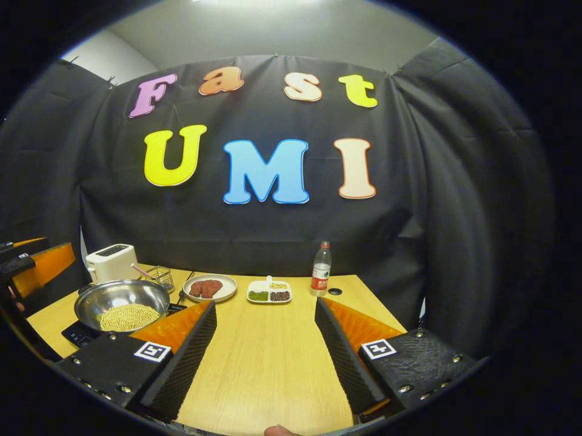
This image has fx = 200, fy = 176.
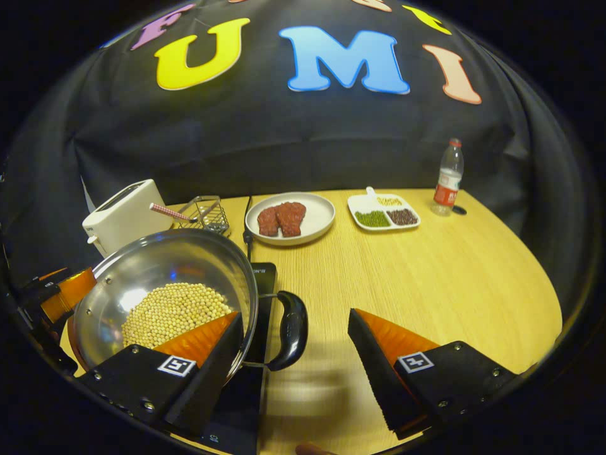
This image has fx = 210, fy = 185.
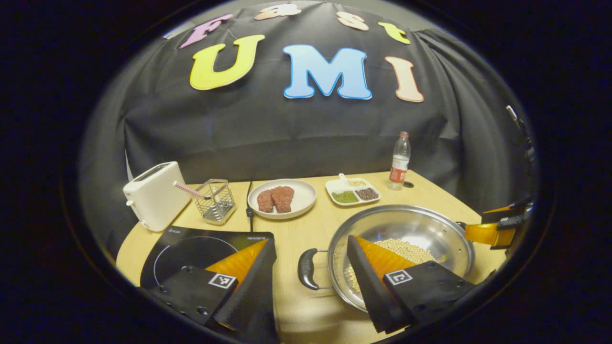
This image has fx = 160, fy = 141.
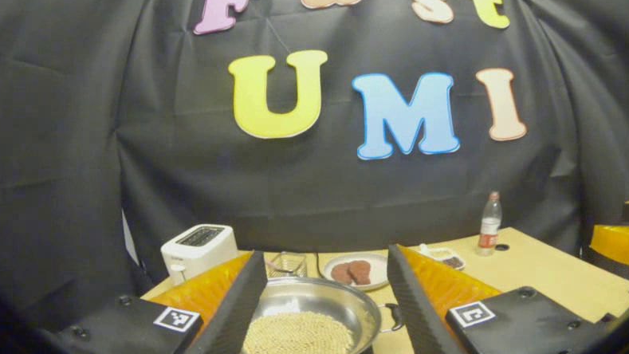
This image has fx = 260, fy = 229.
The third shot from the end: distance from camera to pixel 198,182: 60.2 centimetres
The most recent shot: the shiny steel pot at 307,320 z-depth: 41.9 centimetres
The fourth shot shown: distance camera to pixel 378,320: 31.3 centimetres
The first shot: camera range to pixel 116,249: 53.9 centimetres
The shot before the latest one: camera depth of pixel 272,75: 47.3 centimetres
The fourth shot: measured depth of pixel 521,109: 76.2 centimetres
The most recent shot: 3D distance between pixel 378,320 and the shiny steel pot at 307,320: 16.6 centimetres
